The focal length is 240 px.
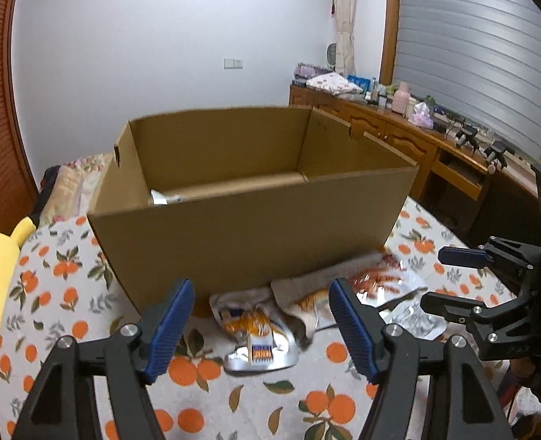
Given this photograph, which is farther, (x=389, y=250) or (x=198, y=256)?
(x=389, y=250)

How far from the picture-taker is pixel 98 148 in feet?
5.230

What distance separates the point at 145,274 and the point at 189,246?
0.044 m

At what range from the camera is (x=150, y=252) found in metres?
0.150

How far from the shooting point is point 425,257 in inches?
11.47

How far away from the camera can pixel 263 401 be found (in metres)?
0.148

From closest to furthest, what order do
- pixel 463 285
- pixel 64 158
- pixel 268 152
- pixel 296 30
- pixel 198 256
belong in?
1. pixel 198 256
2. pixel 463 285
3. pixel 268 152
4. pixel 64 158
5. pixel 296 30

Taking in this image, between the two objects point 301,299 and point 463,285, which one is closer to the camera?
point 301,299

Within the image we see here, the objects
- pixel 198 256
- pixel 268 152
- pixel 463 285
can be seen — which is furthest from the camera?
pixel 268 152

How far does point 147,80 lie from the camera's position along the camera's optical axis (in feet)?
4.909

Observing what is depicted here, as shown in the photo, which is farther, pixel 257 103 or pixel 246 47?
pixel 257 103

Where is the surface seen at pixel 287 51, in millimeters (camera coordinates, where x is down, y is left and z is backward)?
(-1578, -169, -1852)

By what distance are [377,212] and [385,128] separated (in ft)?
4.580

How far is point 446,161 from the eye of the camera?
1086mm

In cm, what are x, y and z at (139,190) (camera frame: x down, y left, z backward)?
(-3.9, 17.0, -27.9)

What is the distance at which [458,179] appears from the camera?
0.979 meters

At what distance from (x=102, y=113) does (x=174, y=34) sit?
85.1cm

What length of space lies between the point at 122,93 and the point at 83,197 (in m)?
1.223

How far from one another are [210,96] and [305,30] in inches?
45.54

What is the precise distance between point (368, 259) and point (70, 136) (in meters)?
2.211

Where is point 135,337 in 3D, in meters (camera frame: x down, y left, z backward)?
(0.041, 0.046, -0.067)

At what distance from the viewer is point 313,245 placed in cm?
22.1

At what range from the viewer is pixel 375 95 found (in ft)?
5.197
